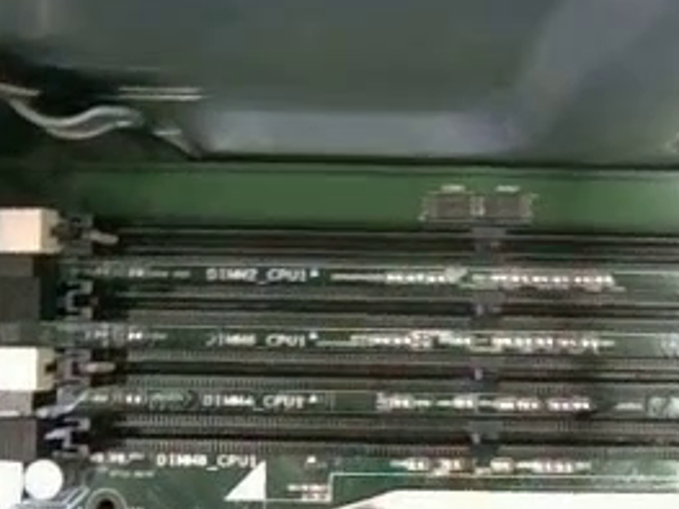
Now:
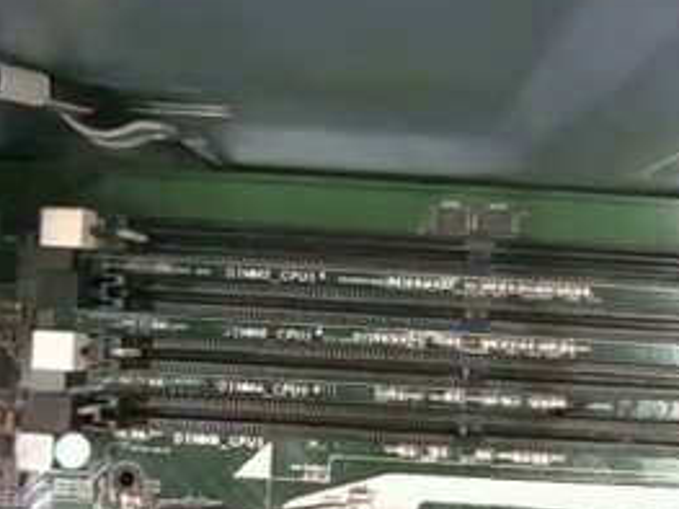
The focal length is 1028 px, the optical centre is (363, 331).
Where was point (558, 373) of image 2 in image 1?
[581, 371]
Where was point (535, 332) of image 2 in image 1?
[552, 326]
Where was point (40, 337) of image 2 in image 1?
out of view
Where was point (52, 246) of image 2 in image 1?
[10, 252]
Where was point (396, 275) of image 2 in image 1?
[395, 269]
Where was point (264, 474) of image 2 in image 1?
[259, 496]
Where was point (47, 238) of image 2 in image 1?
[3, 244]
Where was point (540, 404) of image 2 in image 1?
[562, 406]
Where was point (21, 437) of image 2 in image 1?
out of view
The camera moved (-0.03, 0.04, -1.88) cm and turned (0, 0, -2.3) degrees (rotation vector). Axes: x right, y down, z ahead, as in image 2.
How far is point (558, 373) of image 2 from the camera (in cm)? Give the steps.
Same point in image 1: (581, 371)
Lens distortion: small
Without the rotation = (581, 371) rotated by (0, 0, 2.3) degrees = (579, 380)
Parallax in x = 579 - 558 = 21 px
Pixels from centre = 579 - 363 = 216 px
Depth = (focal length * move right - pixels from centre * move ahead) / parallax = (1028 * (-0.03) - 216 * (-1.88)) / 21 = (-30.84 - (-406.08)) / 21 = 375.24 / 21 = 17.9 cm
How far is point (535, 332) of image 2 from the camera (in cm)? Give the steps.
Same point in image 1: (552, 326)
Lens distortion: small
Without the rotation = (552, 326) rotated by (0, 0, 2.3) degrees = (552, 334)
Parallax in x = 552 - 535 = 17 px
Pixels from centre = 552 - 363 = 189 px
Depth = (focal length * move right - pixels from centre * move ahead) / parallax = (1028 * (-0.03) - 189 * (-1.88)) / 17 = (-30.84 - (-355.32)) / 17 = 324.48 / 17 = 19.1 cm
